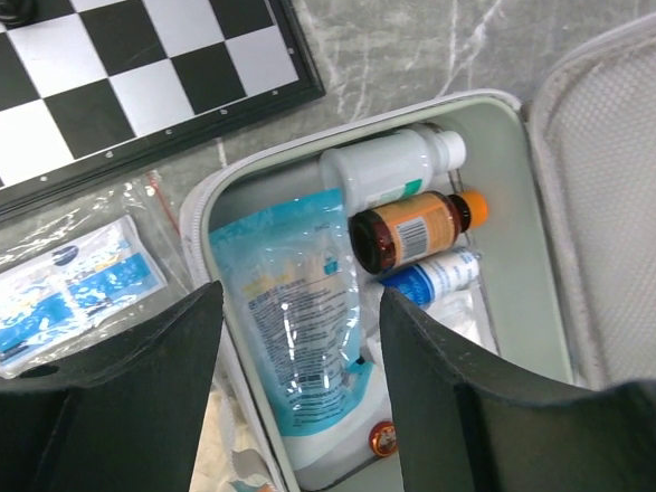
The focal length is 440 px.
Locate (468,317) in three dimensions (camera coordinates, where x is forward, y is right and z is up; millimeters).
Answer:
(353, 113, -57)

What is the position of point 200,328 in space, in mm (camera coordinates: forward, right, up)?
(121, -35, -23)

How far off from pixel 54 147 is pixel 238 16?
0.132 metres

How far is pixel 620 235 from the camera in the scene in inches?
9.77

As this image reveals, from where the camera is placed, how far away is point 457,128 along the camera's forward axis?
1.026 ft

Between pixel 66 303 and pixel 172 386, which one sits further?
pixel 66 303

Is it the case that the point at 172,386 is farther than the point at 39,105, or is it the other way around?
the point at 39,105

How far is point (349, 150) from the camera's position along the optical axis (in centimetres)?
27.6

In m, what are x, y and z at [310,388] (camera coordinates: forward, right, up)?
(0.283, -0.012, -0.092)

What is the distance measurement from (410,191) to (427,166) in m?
0.020

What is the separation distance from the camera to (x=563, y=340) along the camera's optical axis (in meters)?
0.317

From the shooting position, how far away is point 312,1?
11.91 inches

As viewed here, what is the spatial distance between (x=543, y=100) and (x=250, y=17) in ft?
0.595

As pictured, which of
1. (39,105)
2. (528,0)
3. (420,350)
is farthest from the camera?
(528,0)

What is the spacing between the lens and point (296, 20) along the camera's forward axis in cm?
27.9

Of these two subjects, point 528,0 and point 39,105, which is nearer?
point 39,105

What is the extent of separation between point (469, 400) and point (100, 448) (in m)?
0.056

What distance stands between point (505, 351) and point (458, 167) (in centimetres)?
17.2

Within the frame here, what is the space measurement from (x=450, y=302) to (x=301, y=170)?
6.10 inches

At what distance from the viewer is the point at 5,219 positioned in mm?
226

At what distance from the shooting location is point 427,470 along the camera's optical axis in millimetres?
85

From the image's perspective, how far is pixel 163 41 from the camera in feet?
0.812

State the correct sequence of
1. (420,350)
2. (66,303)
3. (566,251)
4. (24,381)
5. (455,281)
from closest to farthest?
(24,381) → (420,350) → (66,303) → (566,251) → (455,281)
